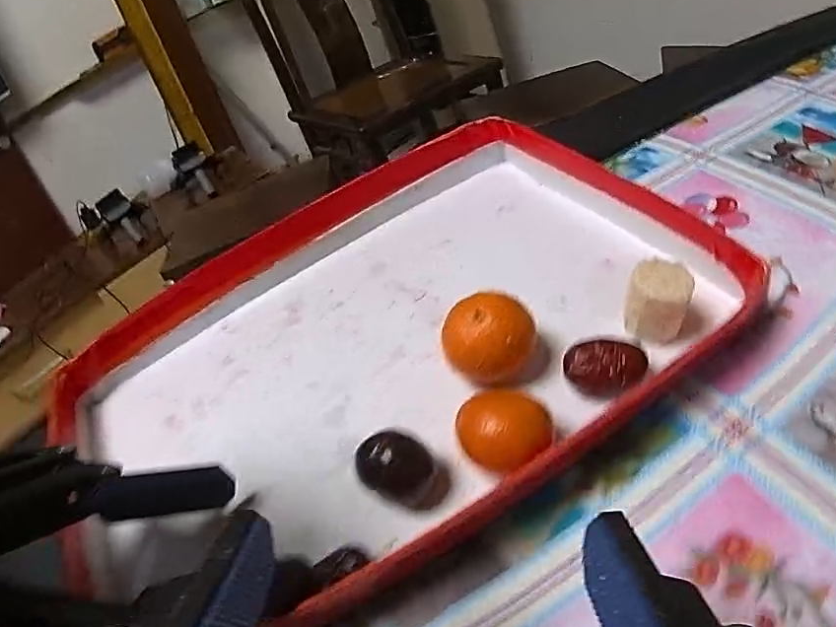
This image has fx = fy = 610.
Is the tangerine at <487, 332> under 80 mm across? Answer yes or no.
Yes.
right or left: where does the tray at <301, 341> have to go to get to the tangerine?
Right.
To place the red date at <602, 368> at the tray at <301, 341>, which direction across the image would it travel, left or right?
Left.
